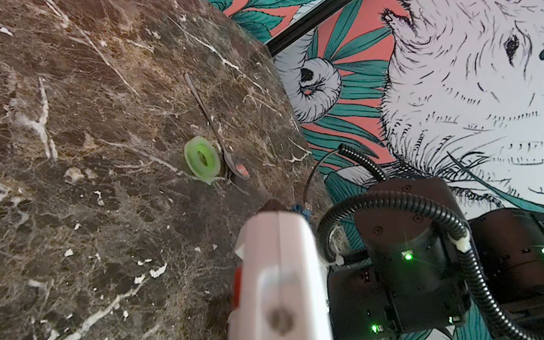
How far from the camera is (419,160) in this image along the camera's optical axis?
0.80m

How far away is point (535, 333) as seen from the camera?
241 millimetres

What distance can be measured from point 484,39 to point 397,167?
1.047ft

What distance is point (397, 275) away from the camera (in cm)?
24.2

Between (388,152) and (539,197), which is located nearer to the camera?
(539,197)

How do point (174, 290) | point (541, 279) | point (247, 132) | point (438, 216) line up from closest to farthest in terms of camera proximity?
1. point (438, 216)
2. point (541, 279)
3. point (174, 290)
4. point (247, 132)

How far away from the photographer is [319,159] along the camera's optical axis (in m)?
0.91

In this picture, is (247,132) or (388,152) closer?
(247,132)

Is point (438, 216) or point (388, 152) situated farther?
point (388, 152)

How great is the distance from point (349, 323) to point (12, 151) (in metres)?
0.28

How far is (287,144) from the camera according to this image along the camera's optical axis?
72.4 centimetres

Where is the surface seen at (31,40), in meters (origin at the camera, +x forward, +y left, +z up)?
(0.294, 0.206, 0.104)

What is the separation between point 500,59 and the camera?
0.73m

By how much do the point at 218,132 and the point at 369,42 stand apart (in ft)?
1.80

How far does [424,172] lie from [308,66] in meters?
0.40

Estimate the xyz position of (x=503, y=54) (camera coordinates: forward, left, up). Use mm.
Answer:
(726, -492, 231)

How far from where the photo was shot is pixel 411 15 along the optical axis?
81.8 cm

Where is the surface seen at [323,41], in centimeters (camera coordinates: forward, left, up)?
(92.1, -13.9, 32.5)

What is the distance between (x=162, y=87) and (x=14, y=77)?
0.571ft

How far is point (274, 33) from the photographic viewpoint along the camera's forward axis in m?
0.93

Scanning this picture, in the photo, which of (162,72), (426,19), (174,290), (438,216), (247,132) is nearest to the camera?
(438,216)

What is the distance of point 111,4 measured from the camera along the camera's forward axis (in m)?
0.41

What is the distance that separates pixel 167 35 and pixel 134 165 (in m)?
0.24
